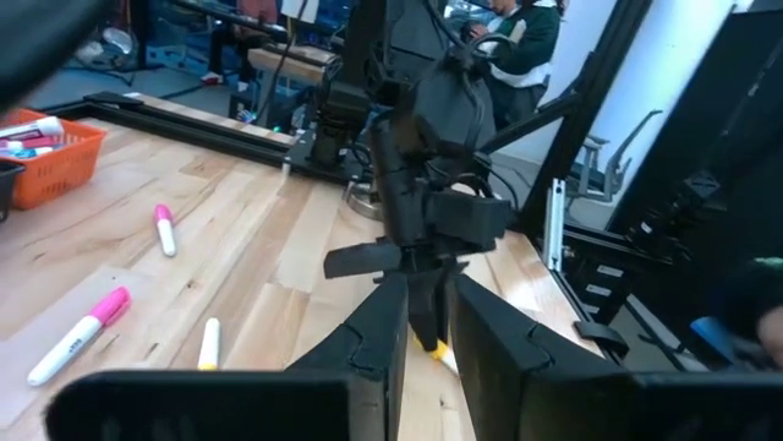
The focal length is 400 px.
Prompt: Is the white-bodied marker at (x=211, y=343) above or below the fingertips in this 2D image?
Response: below

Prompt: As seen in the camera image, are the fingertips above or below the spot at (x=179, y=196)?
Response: below

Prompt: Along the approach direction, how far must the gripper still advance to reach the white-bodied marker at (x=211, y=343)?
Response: 14.0 cm

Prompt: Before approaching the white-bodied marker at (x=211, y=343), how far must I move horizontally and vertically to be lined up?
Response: 14.2 cm left and 12.2 cm down

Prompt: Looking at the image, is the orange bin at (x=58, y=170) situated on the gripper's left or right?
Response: left

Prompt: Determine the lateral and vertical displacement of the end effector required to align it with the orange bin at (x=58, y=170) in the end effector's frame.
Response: 33.5 cm left and 2.5 cm down

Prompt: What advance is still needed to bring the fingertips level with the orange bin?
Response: 27.5 cm

